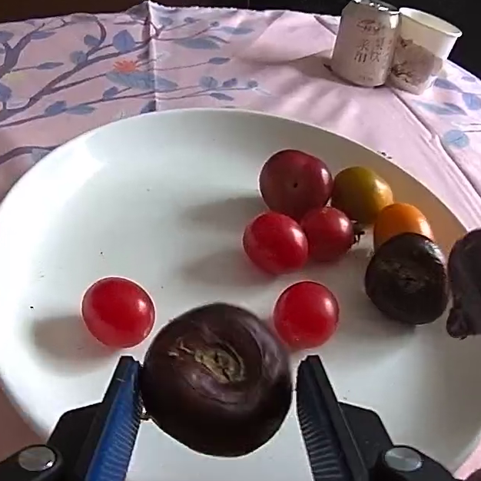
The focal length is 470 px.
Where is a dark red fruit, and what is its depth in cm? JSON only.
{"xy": [295, 183], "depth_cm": 25.3}
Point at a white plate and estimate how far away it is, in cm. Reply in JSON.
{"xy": [41, 217], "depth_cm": 22.8}
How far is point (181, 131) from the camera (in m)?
0.294
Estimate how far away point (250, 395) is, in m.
0.116
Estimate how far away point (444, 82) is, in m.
0.504
